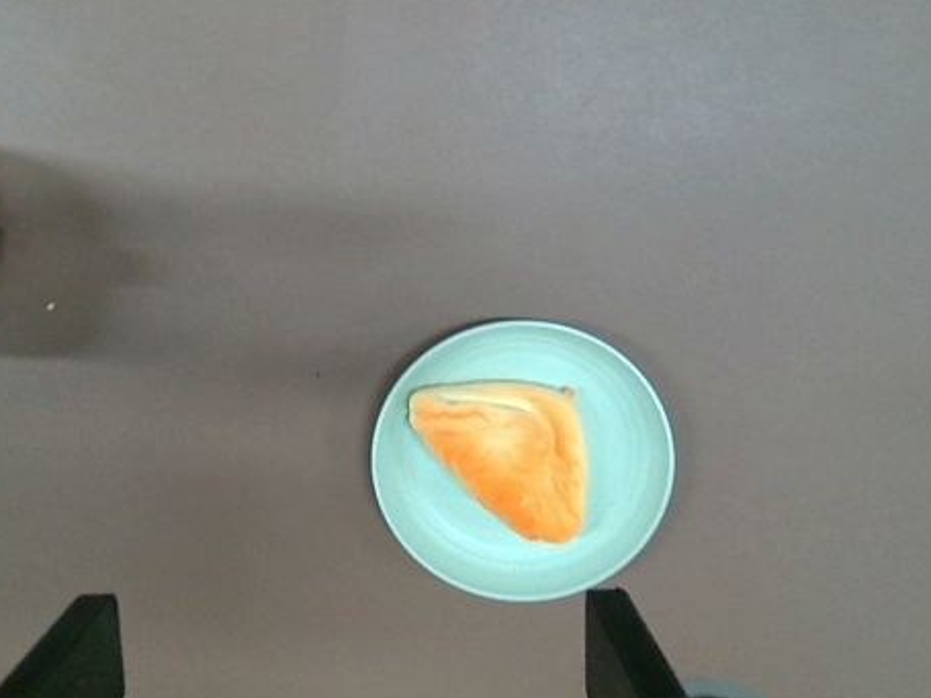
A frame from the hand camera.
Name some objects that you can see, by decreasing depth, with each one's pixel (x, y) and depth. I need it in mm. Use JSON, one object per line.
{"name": "light green plate", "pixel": [424, 506], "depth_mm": 549}
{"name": "bread slice", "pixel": [520, 449], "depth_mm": 502}

